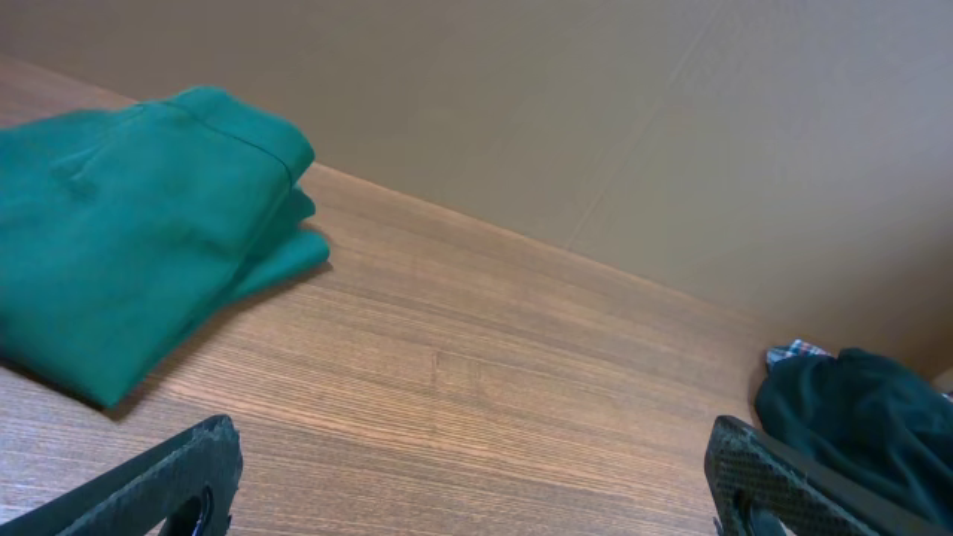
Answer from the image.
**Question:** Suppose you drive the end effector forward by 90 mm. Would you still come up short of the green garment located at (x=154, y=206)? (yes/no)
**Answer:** yes

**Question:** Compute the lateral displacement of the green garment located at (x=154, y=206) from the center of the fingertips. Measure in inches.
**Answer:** left 7.9 in

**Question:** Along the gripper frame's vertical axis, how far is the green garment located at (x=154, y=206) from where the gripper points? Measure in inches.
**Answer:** down 0.9 in

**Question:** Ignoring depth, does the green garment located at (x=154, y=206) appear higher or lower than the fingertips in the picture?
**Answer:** higher

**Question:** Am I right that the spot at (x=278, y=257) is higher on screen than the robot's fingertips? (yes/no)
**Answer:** yes

